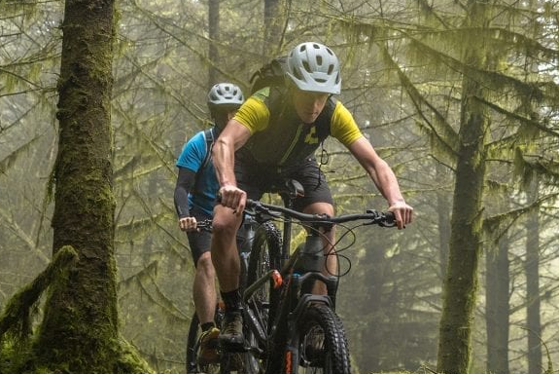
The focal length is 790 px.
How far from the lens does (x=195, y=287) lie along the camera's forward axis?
7.08 metres

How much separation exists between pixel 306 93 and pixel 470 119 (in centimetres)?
552

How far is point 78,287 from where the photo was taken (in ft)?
16.8

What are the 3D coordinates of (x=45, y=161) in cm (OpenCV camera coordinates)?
(-581, -63, 1983)

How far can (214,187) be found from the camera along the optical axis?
758 centimetres

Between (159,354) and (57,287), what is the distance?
1249 cm

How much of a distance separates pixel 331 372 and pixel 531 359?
852 inches

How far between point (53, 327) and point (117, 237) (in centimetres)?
906

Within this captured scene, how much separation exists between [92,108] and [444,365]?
685cm

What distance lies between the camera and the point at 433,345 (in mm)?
25971

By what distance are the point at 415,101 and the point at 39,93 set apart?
443 centimetres

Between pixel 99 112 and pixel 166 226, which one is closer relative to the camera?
pixel 99 112

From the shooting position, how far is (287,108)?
18.3ft

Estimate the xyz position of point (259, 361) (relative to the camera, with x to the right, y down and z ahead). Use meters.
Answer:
(-0.16, 1.35, 6.04)

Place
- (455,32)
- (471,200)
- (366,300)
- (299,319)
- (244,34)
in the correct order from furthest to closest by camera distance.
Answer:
1. (366,300)
2. (244,34)
3. (471,200)
4. (455,32)
5. (299,319)

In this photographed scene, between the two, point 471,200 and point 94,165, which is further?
point 471,200

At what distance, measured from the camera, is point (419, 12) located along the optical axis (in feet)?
31.7

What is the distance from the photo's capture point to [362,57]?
12926 millimetres

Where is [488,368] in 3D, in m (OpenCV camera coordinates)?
(6.04, 5.23, 22.45)

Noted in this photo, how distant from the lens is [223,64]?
13.7m

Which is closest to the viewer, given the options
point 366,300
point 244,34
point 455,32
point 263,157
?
point 263,157

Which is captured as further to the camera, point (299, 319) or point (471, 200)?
point (471, 200)

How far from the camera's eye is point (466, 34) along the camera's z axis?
341 inches
